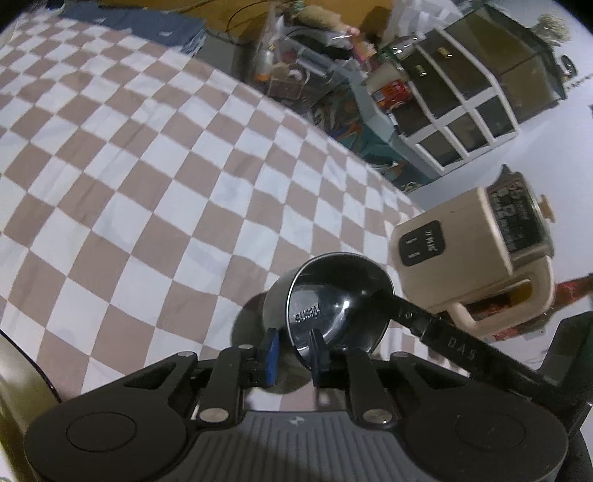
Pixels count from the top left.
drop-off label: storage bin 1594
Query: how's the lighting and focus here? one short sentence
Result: The indoor lighting is a bit dim and the image is slightly soft, but the main objects are clear.
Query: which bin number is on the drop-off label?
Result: bin 1594
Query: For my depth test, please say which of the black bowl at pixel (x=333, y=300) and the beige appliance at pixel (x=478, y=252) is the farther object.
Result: the beige appliance
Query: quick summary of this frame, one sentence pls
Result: A gripper's fingers are at a dark, shiny metal bowl on a checkered tablecloth, with a second black arm reaching in from the right, a beige appliance with a handle, and clutter in the background.
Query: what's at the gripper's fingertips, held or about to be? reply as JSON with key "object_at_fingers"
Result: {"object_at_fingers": "dark metal bowl"}
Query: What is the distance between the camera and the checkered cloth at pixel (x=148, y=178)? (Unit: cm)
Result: 20.3 centimetres
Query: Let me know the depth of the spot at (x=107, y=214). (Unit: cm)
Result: 17.4 centimetres
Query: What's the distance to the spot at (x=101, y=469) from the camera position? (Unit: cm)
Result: 3.4 centimetres
